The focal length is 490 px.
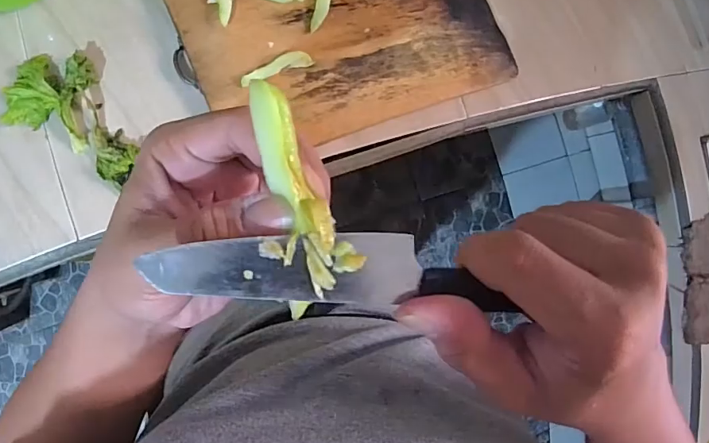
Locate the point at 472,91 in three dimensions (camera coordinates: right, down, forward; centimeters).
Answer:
(15.1, -16.2, 58.6)

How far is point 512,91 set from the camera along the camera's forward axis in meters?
0.60

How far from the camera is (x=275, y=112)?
0.483 ft

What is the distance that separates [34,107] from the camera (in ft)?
1.56

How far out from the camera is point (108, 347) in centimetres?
21.5

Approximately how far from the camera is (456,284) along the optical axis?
162 millimetres

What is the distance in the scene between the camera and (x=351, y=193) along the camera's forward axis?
1.42 meters

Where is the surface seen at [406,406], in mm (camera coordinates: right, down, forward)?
(31, 98, 251)

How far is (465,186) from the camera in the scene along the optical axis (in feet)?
4.95

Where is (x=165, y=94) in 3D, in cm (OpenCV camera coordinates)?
(-20.9, -15.2, 52.2)

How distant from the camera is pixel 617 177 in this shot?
5.114ft

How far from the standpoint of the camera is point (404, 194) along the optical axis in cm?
148.5
